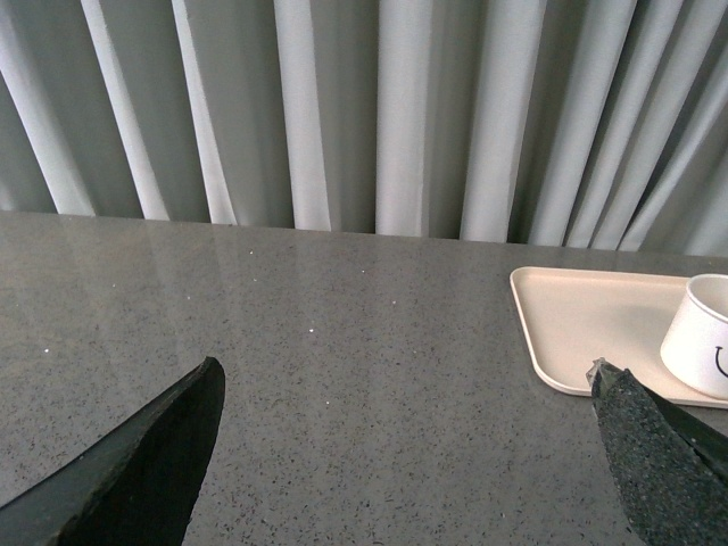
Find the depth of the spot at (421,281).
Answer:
585 mm
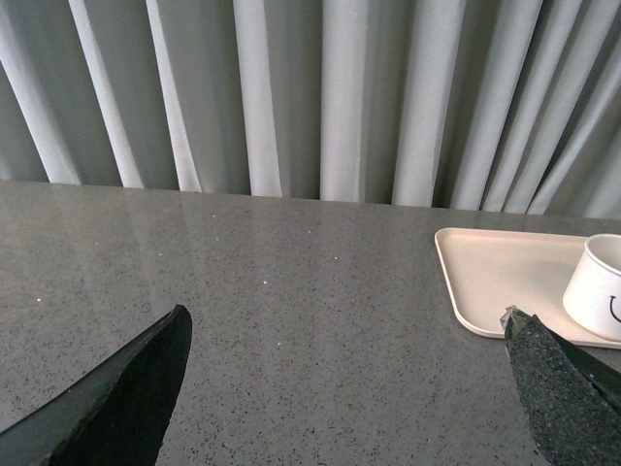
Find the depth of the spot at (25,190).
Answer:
736 mm
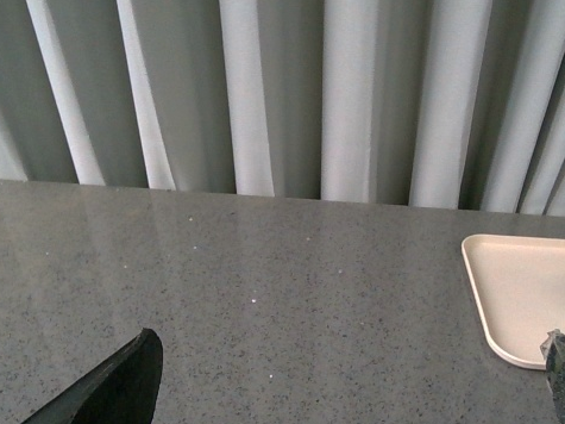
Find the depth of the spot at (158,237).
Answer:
617 mm
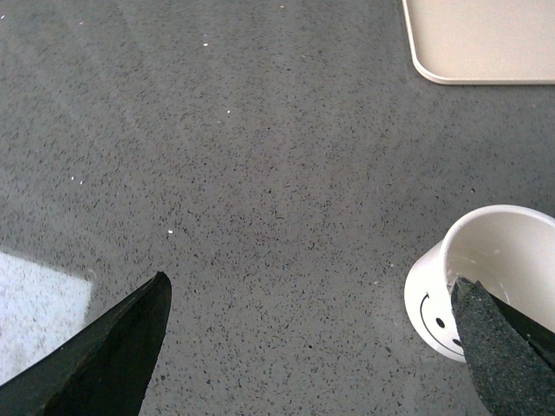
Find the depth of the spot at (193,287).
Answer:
276 mm
